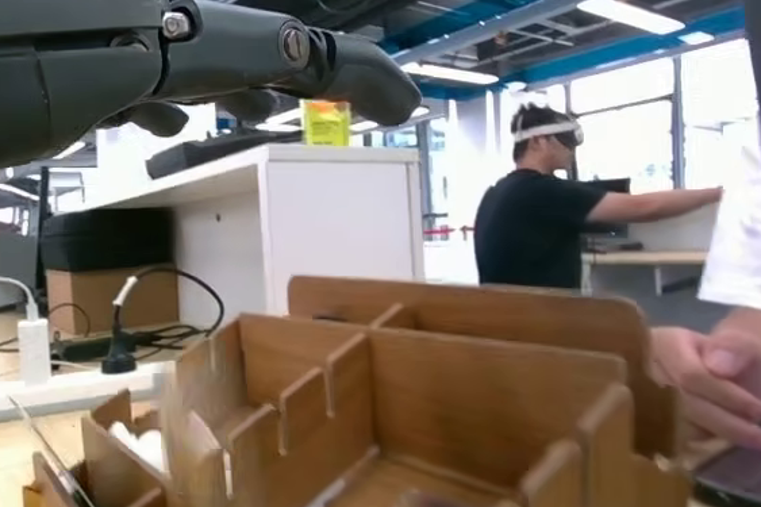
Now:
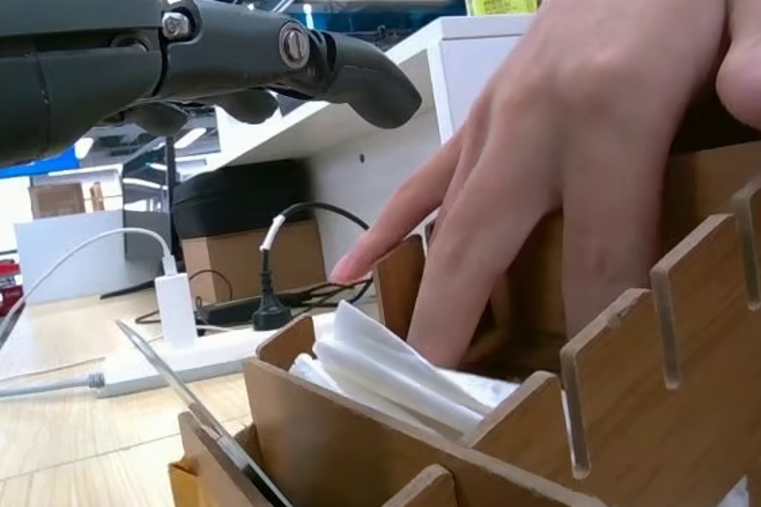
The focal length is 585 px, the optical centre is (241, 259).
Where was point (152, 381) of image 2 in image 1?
[6, 415]
